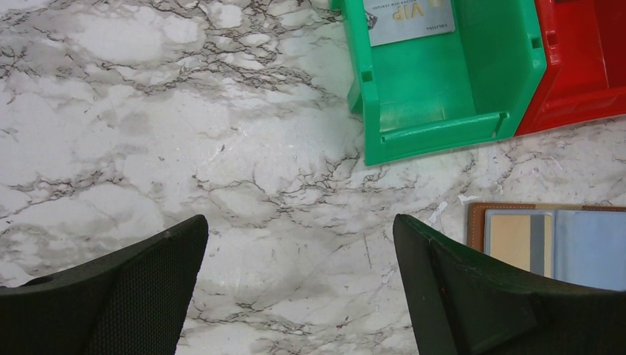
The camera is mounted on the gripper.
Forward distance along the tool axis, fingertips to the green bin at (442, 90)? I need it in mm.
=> Roughly 157 mm ahead of the tips.
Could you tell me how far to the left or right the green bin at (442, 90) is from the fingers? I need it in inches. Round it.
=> Roughly 5 in to the right.
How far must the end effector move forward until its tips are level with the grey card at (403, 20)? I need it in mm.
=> 201 mm ahead.
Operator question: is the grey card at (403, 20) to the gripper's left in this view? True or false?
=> false
